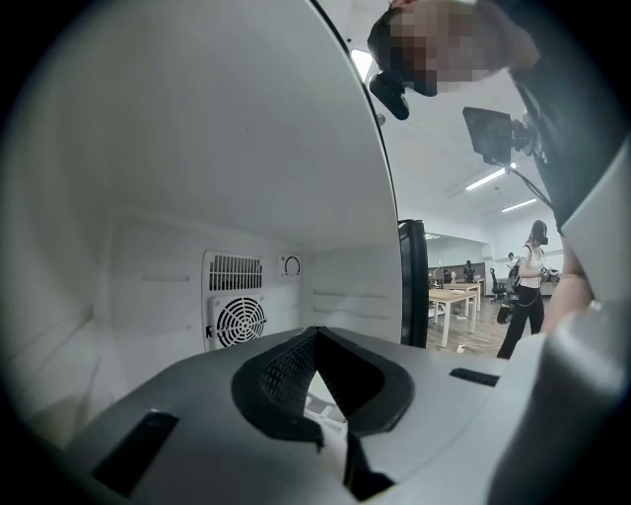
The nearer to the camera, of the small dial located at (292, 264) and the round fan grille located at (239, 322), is the round fan grille.
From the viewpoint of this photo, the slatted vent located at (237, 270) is 20.7 cm away.
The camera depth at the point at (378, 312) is 26.4 cm.
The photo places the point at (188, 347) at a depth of 13.0 cm.
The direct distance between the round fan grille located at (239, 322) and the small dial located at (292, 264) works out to 15.6 cm.
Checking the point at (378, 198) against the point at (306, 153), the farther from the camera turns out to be the point at (378, 198).
